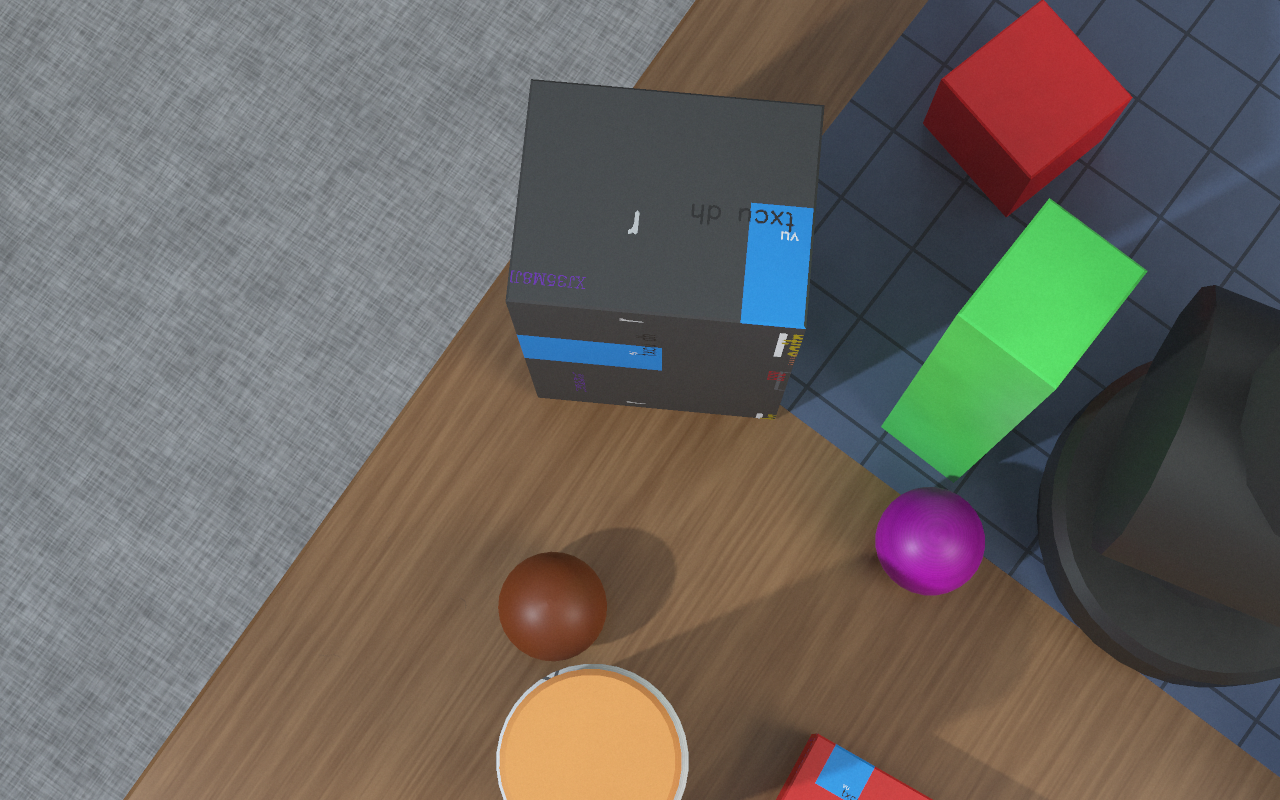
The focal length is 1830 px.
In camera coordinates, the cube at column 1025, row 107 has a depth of 67.4 centimeters.
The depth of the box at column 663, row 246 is 55.8 centimeters.
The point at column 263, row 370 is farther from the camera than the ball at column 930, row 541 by 88.7 centimeters.
